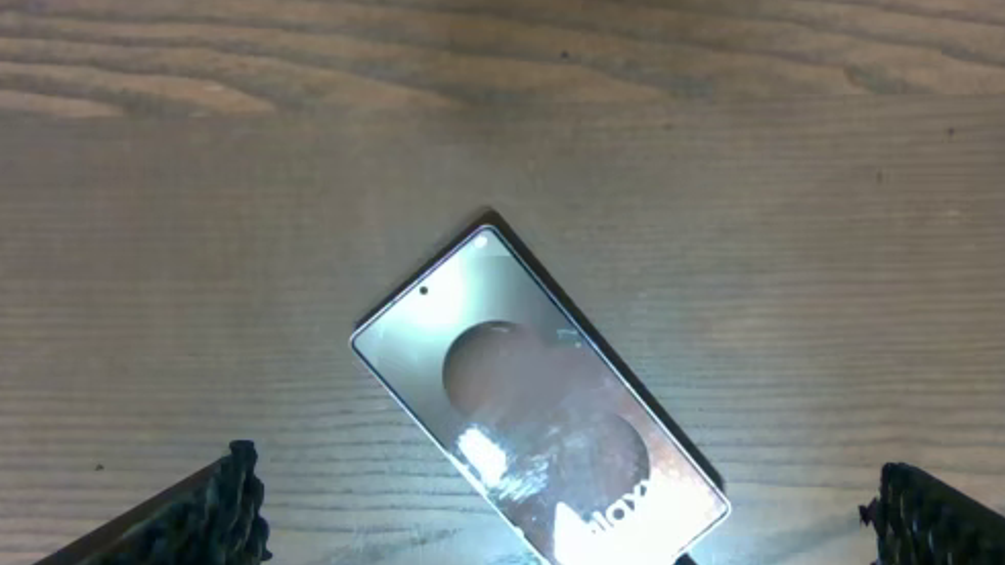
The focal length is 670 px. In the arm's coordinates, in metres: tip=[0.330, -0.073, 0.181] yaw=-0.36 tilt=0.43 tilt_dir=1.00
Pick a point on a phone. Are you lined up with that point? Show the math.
Phone: pixel (484, 355)
Going straight down, the gripper lands at: (542, 332)
Offset right in the picture ≈ -0.024 m
Offset up in the picture ≈ -0.010 m
Picture right, in the arm's axes = (cos(yaw), sin(yaw)) = (cos(-0.36), sin(-0.36)) = (0.936, -0.352)
Picture up, in the arm's axes = (-sin(yaw), cos(yaw)) = (0.352, 0.936)
Move = offset right × picture right + offset up × picture up = -0.024 × (0.936, -0.352) + (-0.010) × (0.352, 0.936) = (-0.026, -0.001) m
New position = tip + move = (0.330, -0.073) + (-0.026, -0.001) = (0.304, -0.074) m
Distance to move = √((-0.026)² + (-0.001)²) = 0.026 m
Lined up (within 0.02 m)? 0.026 ≥ 0.02, so no
